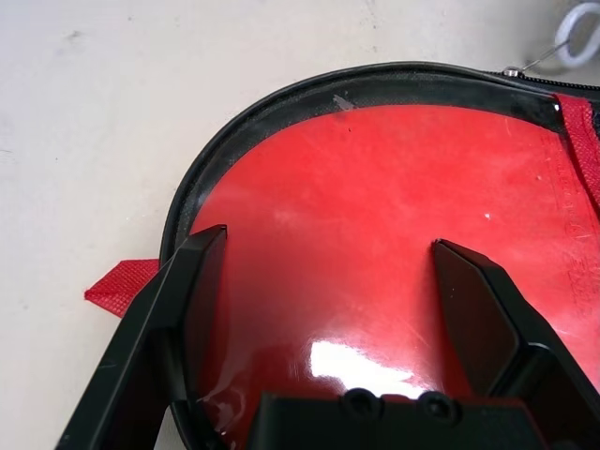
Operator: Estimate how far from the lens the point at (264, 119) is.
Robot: 144 mm
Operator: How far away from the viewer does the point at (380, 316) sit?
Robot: 118 mm
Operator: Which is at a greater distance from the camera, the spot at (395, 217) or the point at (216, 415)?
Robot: the spot at (395, 217)
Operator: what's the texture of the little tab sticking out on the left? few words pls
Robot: woven fabric mesh
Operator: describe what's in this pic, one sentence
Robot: Black gripper fingers are over a shiny red, rounded zip-up case with black edging, lying on an off-white surface.
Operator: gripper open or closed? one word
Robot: open
